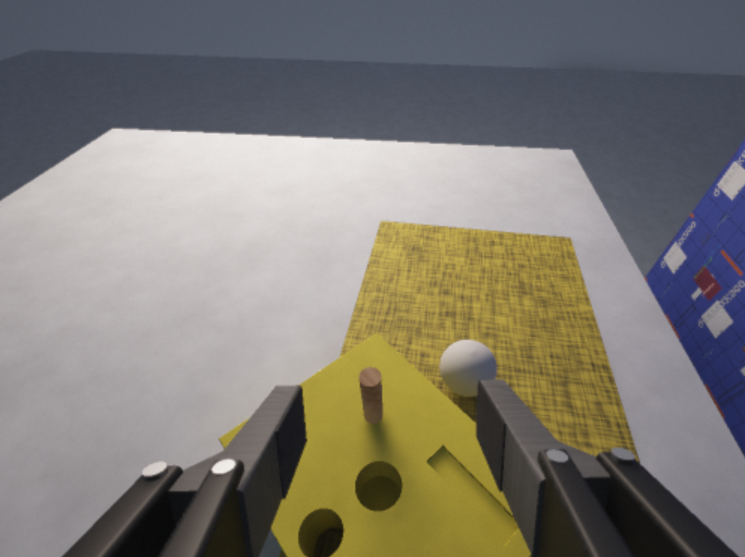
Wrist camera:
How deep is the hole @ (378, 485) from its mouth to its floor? 2.6 centimeters
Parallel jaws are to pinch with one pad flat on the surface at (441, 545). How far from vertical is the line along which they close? 0°
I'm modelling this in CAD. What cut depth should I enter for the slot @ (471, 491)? 0.3 centimeters
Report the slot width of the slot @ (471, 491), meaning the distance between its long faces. 1.4 centimeters
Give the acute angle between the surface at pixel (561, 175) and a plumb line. 90°
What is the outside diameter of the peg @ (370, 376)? 1.2 centimeters
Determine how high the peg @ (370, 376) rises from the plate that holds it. 4.4 centimeters
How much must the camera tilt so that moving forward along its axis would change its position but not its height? 42°
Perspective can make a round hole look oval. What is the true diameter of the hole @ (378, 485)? 2.5 centimeters
